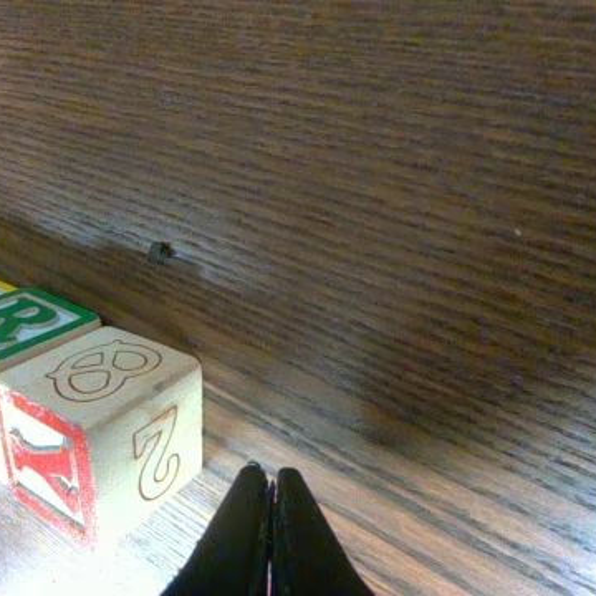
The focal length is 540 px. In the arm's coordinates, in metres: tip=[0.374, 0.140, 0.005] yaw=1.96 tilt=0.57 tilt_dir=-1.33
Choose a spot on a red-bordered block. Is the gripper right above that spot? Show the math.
Red-bordered block: pixel (45, 441)
Where the gripper would land: (303, 454)
Gap right in the image ≈ -0.038 m
Gap up in the image ≈ 0.006 m
Image right, in the arm's axes = (cos(yaw), sin(yaw)) = (cos(1.96), sin(1.96)) = (-0.379, 0.925)
Image up, in the arm's axes = (-sin(yaw), cos(yaw)) = (-0.925, -0.379)
Move = gap right · image right + gap up · image up = -0.038 · (-0.379, 0.925) + 0.006 · (-0.925, -0.379) = (0.009, -0.037) m
Target = tip + move = (0.374, 0.140) + (0.009, -0.037) = (0.383, 0.103) m
Length of the move = √(0.009² + (-0.037)²) = 0.038 m
Lined up (within 0.02 m)? 0.038 ≥ 0.02, so no
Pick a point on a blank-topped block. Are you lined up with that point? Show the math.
Blank-topped block: pixel (100, 399)
Where the gripper would land: (303, 454)
Gap right in the image ≈ -0.031 m
Gap up in the image ≈ 0.013 m
Image right, in the arm's axes = (cos(yaw), sin(yaw)) = (cos(1.96), sin(1.96)) = (-0.379, 0.925)
Image up, in the arm's axes = (-sin(yaw), cos(yaw)) = (-0.925, -0.379)
Move = gap right · image right + gap up · image up = -0.031 · (-0.379, 0.925) + 0.013 · (-0.925, -0.379) = (0.000, -0.034) m
Target = tip + move = (0.374, 0.140) + (0.000, -0.034) = (0.374, 0.106) m
Length of the move = √(0.000² + (-0.034)²) = 0.034 m
Lined up (within 0.02 m)? 0.034 ≥ 0.02, so no
